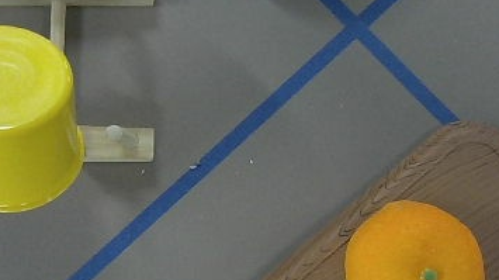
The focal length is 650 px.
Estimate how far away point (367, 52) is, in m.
0.413
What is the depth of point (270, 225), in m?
0.400
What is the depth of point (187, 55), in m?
0.413
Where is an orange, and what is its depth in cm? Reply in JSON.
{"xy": [413, 263], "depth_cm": 33.0}
